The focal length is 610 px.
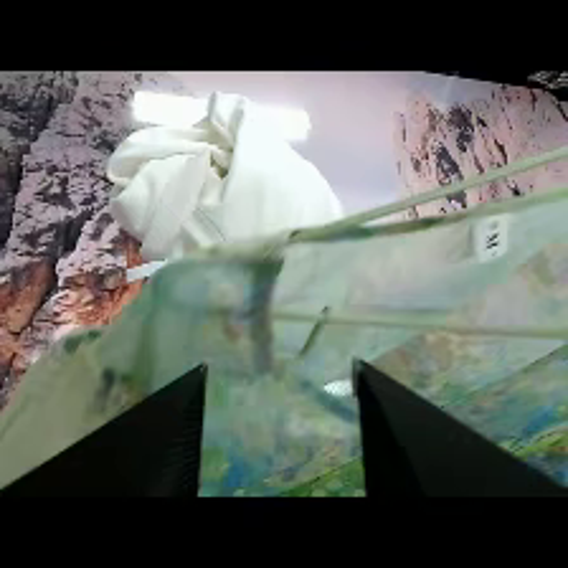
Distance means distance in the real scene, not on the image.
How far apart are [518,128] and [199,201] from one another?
607mm

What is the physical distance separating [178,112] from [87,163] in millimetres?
151

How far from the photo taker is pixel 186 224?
60.9 centimetres

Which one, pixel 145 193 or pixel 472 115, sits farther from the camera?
pixel 472 115

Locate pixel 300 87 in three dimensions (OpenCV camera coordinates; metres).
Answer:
(0.051, -0.296, 0.874)

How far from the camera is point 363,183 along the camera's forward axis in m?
0.804

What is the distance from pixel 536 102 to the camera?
1.018 metres

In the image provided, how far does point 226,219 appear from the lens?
0.602 meters

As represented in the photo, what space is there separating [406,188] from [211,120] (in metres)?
0.287

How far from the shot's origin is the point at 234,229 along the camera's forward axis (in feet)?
1.982

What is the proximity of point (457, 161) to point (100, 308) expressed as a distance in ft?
1.845

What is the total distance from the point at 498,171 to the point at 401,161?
14.8 centimetres

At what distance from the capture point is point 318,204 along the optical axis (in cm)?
67.7

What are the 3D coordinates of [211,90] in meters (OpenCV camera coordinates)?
(-0.071, -0.275, 0.821)

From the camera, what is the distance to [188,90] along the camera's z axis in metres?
0.810

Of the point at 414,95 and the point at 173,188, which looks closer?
the point at 173,188

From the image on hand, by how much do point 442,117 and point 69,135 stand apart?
1.798 feet

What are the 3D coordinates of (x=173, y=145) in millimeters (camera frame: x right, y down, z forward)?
(-101, -165, 679)

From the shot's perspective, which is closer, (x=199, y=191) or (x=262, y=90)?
(x=199, y=191)

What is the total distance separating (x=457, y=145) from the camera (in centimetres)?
90.0

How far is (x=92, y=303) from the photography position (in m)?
0.604
